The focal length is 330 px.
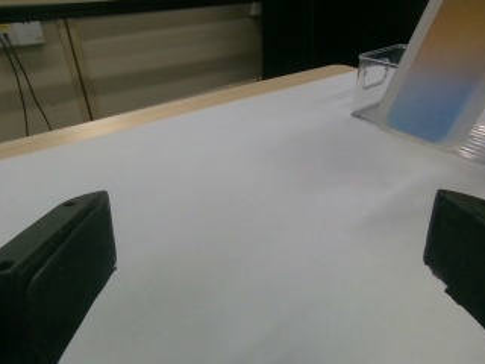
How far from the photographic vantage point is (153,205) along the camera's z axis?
0.268m

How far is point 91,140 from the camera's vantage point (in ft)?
1.182

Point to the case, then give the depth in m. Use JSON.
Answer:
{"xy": [455, 64], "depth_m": 0.226}

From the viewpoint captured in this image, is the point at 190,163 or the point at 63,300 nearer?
the point at 63,300

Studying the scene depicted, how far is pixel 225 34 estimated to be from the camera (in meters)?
1.654

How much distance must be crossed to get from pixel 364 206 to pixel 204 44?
1.534m

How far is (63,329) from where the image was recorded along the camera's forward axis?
68mm

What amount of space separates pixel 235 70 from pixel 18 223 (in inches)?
66.19

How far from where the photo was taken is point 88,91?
4.479ft

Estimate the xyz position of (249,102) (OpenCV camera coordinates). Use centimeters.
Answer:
(0.9, -11.0, 45.7)

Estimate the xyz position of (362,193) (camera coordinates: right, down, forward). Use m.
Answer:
(0.103, 0.010, 0.284)

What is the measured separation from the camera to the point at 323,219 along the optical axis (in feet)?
0.840

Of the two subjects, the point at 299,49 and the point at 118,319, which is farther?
the point at 299,49

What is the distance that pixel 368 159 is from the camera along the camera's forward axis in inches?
13.01

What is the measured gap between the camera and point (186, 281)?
8.12 inches

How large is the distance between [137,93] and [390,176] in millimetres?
1405

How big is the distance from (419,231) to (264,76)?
4.285 feet

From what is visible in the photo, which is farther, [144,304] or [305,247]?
[305,247]
